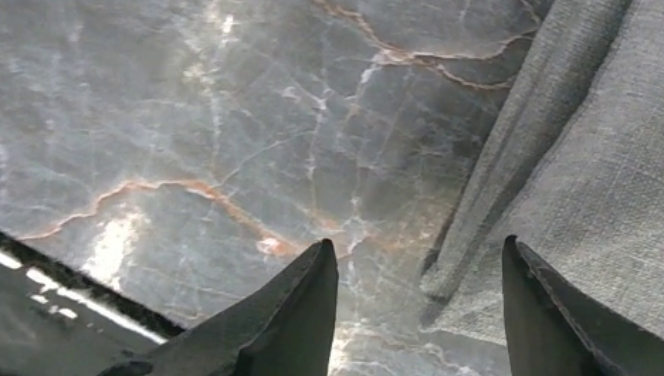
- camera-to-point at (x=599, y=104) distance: 0.147 meters
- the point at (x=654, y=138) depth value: 0.148 meters
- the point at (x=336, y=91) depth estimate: 0.161 meters
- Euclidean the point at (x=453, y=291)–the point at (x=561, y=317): 0.089 meters
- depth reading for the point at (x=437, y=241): 0.173 meters
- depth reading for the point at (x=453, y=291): 0.179 meters
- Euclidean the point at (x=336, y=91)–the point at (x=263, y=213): 0.043 meters
